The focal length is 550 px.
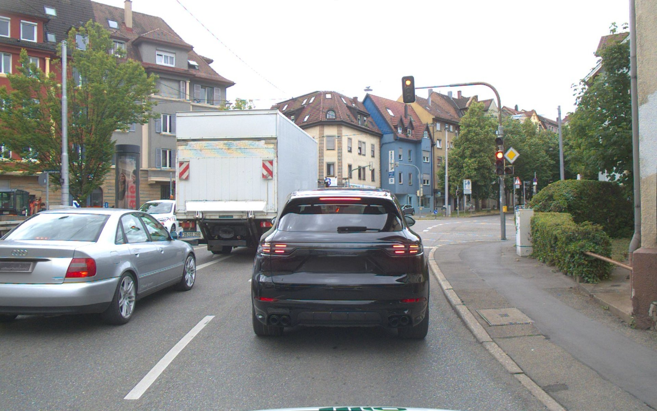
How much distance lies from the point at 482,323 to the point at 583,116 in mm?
11729

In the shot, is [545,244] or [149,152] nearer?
[545,244]

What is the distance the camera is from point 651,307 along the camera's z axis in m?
6.21

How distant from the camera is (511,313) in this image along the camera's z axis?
23.3ft

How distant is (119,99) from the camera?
95.5 ft

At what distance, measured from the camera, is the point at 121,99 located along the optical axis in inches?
1137

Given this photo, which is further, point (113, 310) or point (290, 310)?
point (113, 310)

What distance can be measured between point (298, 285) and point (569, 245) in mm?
5520

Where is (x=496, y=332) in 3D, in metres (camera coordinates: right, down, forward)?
(1.88, 1.44, 6.39)

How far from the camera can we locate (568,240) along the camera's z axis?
931cm

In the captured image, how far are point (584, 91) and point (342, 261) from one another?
45.7ft

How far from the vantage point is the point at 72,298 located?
593cm

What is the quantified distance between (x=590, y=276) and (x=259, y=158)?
25.1ft

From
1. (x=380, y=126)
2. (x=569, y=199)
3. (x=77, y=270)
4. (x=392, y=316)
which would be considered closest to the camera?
(x=392, y=316)

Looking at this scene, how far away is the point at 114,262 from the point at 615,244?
25.4ft

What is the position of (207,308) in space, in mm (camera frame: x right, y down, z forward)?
(-1787, 1431, 7794)

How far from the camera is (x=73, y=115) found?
100ft

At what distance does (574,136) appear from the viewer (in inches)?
684

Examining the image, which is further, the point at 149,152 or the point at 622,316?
the point at 149,152

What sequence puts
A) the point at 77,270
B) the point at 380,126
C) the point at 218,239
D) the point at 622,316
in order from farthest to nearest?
the point at 380,126 → the point at 218,239 → the point at 622,316 → the point at 77,270

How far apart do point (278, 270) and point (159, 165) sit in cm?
4989

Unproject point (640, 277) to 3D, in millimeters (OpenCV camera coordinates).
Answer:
(3481, 819, 6267)

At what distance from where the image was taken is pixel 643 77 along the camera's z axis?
21.0 feet
